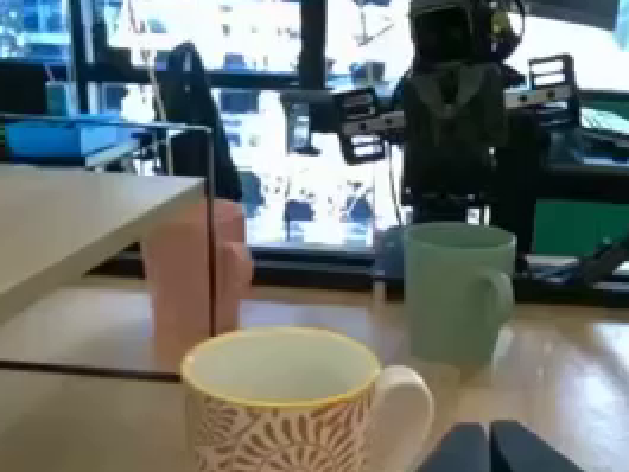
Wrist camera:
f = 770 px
Q: Distance from the surface at (1,77) to the surface at (29,380)?
(1) 198.2 centimeters (2) 101.4 centimeters
A: 1
Q: Camera distance of the surface at (136,84)?
(1) 184.8 centimeters (2) 330.2 centimeters (3) 103.5 centimeters
A: 2
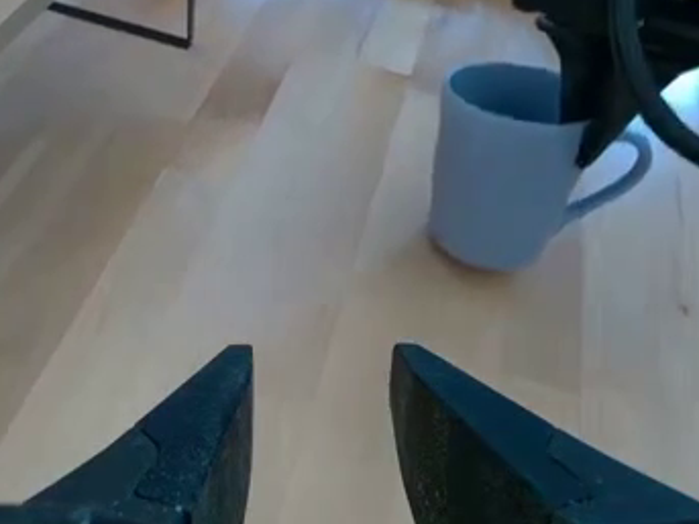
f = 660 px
Q: Distance from the surface at (392,86) to the surface at (249,33)?
(1) 22.2 centimeters (2) 38.7 centimeters (3) 12.8 centimeters
A: 3
Q: Camera distance of the surface at (64,204)?
(1) 64.1 centimeters (2) 102.6 centimeters (3) 40.0 centimeters
A: 3
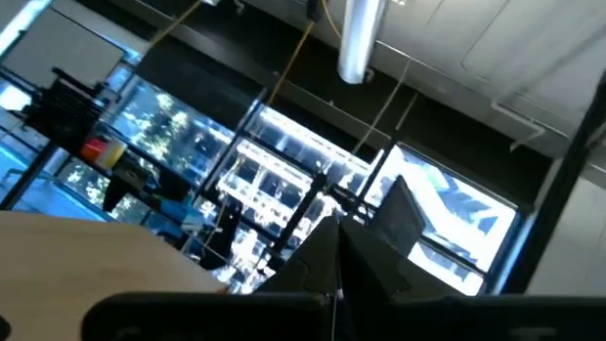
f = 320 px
Q: Distance from the surface at (71,176) to the surface at (448,105)?
(1) 384.7 centimeters (2) 675.5 centimeters (3) 1186.2 centimeters
A: 1
Q: Camera distance of the surface at (71,176)?
(1) 622.2 centimeters (2) 166.4 centimeters (3) 321.8 centimeters
A: 3
